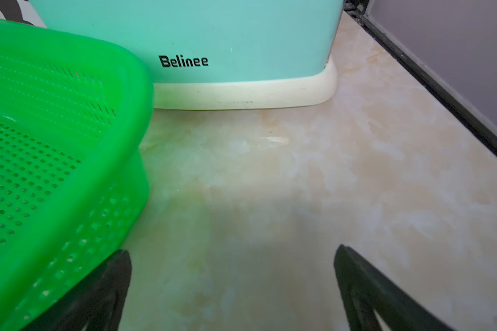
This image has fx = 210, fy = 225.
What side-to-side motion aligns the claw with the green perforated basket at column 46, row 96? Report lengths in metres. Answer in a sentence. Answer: Measured left/right from the fingertips, the green perforated basket at column 46, row 96 sits 0.166 m left.
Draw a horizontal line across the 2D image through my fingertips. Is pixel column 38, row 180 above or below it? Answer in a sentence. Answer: In the 2D image, pixel column 38, row 180 is above the fingertips.
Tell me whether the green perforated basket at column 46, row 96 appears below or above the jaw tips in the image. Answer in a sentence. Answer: The green perforated basket at column 46, row 96 appears above the jaw tips in the image.
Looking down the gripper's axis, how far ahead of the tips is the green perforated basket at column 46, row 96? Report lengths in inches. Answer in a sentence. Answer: Ignoring sideways offset, the green perforated basket at column 46, row 96 is ahead of the fingertips along the tool axis by 4.7 in.
